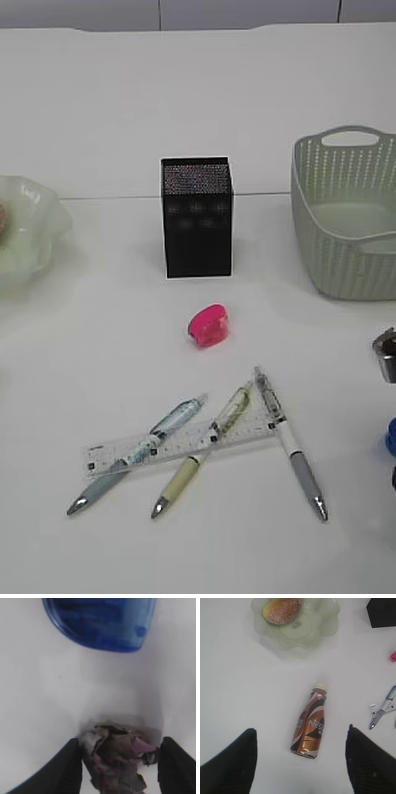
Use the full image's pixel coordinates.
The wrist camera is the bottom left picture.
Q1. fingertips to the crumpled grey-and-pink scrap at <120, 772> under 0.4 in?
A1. Nope.

